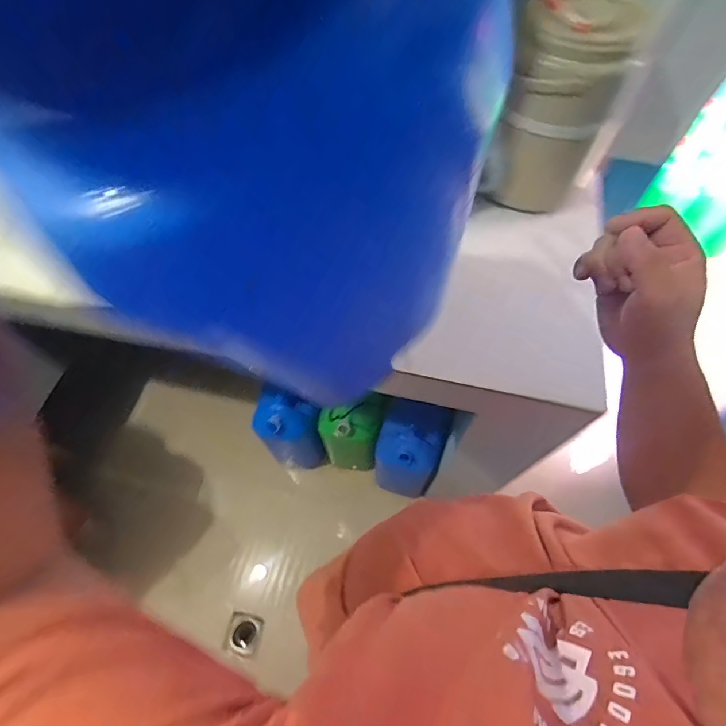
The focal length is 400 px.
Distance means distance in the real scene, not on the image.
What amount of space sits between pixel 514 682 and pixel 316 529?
2.517 metres

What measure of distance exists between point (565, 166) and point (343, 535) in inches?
92.64

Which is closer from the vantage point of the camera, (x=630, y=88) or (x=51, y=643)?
(x=51, y=643)

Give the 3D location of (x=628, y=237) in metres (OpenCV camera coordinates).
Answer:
(0.204, -0.097, 0.311)

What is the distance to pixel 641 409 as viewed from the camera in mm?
394

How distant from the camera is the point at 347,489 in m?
2.494

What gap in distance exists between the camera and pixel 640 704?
143mm

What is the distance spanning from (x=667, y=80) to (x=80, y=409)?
160.3cm

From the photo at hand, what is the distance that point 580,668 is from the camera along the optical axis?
0.168m

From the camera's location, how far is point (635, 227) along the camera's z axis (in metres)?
0.307

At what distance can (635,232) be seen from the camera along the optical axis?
0.308 m

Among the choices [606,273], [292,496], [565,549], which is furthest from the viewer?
[292,496]

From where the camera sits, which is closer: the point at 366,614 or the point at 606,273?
the point at 366,614

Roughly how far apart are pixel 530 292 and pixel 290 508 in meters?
2.097

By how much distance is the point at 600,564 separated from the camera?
26.3 centimetres

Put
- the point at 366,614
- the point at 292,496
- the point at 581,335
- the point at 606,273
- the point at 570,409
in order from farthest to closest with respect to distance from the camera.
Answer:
1. the point at 292,496
2. the point at 581,335
3. the point at 570,409
4. the point at 606,273
5. the point at 366,614

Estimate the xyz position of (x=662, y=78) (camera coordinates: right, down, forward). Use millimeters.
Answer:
(492, -467, 664)

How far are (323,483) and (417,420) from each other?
1.450m

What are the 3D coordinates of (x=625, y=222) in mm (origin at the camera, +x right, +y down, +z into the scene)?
(201, -107, 309)

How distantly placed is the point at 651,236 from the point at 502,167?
1.752ft

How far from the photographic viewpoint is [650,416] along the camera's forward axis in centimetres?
39.3

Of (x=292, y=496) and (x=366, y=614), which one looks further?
(x=292, y=496)

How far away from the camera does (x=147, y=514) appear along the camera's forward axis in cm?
132.6
